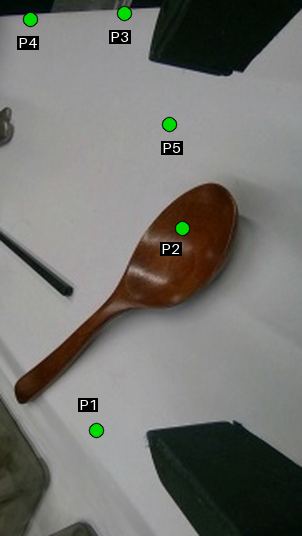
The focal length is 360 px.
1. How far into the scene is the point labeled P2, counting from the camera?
15.9 cm
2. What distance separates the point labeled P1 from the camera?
19.1 cm
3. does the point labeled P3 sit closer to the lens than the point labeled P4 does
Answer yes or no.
Yes
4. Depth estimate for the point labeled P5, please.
19.1 cm
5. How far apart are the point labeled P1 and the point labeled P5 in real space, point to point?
16.8 cm
